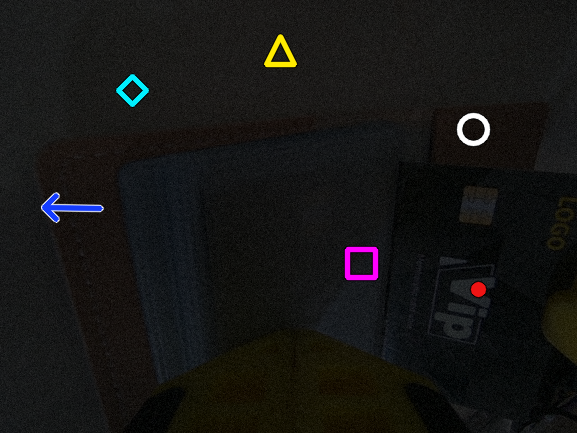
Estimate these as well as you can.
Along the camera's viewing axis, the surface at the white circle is 11.4 centimetres out.
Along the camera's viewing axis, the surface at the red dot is 9.7 centimetres out.
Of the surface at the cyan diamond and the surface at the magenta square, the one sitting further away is the surface at the magenta square.
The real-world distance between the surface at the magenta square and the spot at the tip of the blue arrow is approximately 7.3 centimetres.
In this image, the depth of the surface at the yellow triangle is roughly 8.0 centimetres.
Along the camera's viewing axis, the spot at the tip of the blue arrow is 6.1 centimetres out.
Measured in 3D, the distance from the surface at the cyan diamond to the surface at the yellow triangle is 3.4 centimetres.
